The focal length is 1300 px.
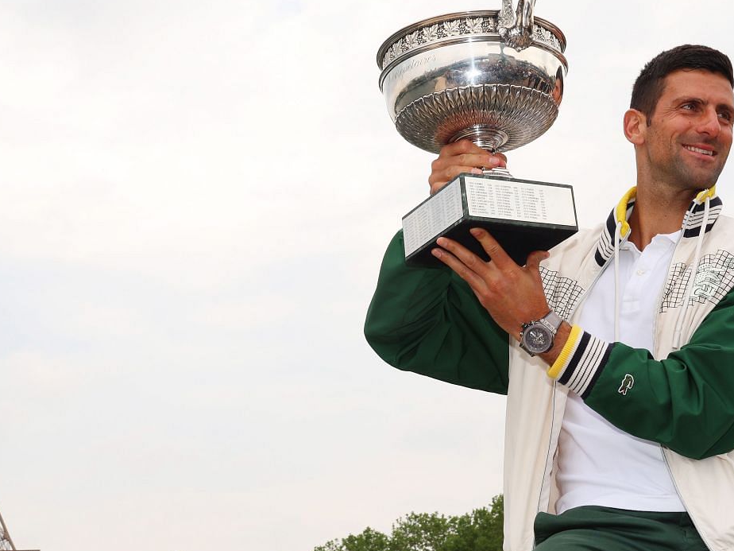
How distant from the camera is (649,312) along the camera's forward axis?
373 centimetres

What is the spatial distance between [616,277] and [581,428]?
470mm

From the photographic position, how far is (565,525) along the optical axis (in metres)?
3.57

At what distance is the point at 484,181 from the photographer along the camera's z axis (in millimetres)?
3558

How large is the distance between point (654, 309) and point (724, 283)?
0.83 feet

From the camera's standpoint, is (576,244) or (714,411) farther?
(576,244)

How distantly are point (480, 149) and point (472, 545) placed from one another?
3621cm

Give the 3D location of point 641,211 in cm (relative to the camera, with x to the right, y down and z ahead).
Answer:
(82, -20, 396)

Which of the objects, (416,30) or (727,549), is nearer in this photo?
(727,549)

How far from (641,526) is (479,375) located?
75 centimetres

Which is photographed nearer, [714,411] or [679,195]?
[714,411]

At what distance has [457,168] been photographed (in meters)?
3.87

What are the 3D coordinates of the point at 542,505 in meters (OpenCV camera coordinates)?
(0.48, 0.63, 3.66)

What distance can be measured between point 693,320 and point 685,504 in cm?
49

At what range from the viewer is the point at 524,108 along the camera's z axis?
4015 mm

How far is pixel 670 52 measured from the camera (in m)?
3.91

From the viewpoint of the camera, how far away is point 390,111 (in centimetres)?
421

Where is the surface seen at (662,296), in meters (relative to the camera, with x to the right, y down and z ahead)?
(0.82, 0.06, 3.68)

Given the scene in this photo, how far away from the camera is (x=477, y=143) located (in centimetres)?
405

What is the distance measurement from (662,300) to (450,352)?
66 centimetres

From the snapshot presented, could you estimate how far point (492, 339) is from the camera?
3.97 m
